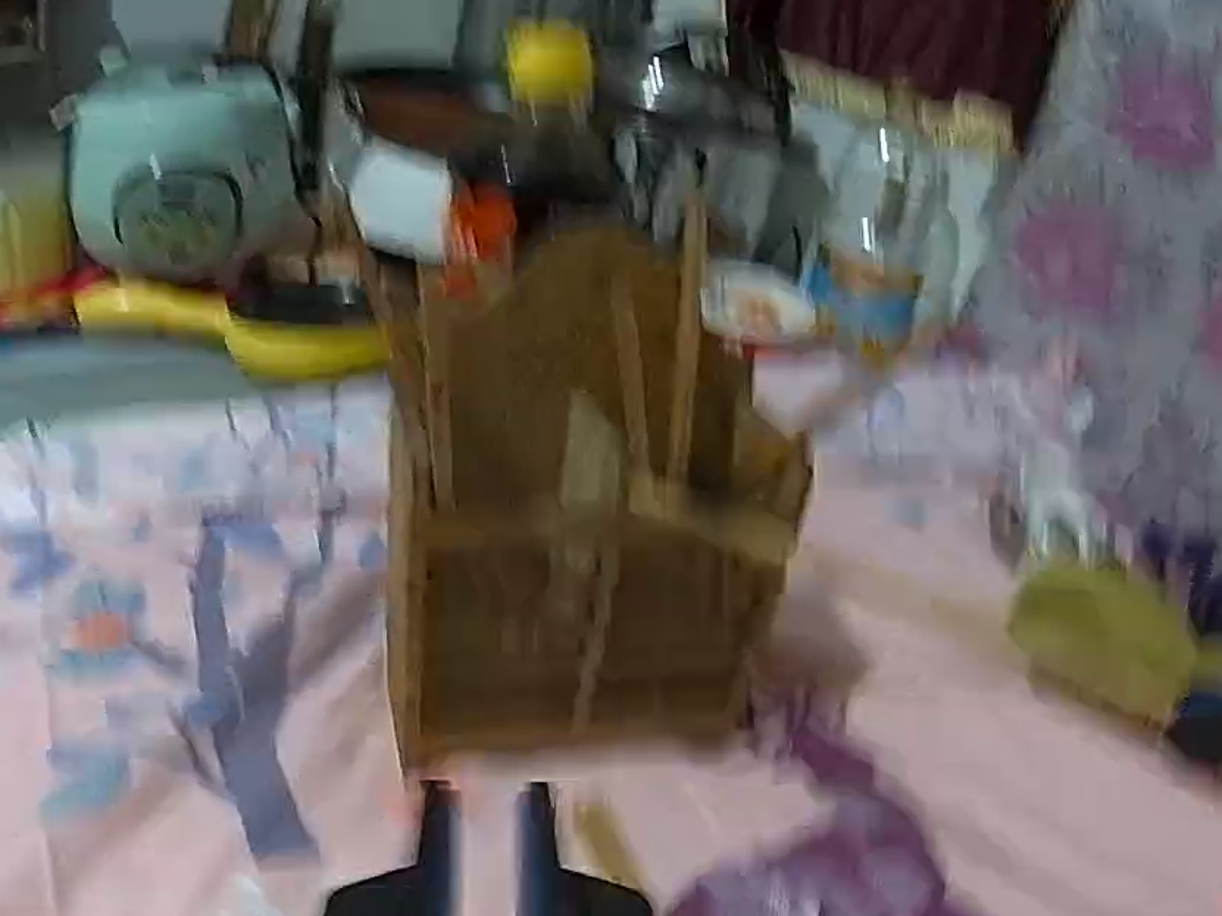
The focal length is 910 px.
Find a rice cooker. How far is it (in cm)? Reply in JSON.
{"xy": [177, 156], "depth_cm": 68.9}
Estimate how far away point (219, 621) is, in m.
0.406
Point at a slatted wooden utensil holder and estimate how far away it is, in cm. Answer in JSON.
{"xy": [602, 502], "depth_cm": 30.6}
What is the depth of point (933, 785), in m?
0.359
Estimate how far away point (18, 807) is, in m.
0.301
